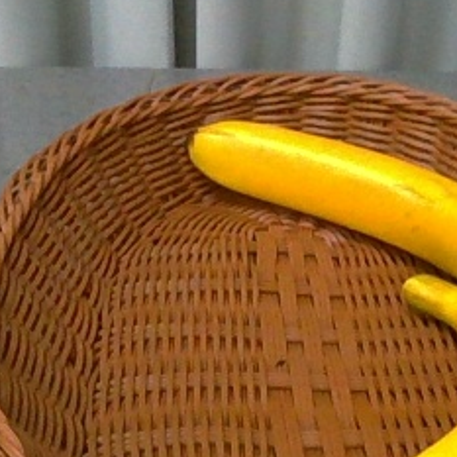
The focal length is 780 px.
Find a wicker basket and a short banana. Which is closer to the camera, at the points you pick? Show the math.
Wicker basket: at (187, 361), depth ≈ 32.1 cm
Short banana: at (361, 189), depth ≈ 37.3 cm
Compare the depths: 32.1 < 37.3
Closer: wicker basket
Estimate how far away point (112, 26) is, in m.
0.641
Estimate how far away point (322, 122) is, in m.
0.432
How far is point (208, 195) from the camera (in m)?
0.425
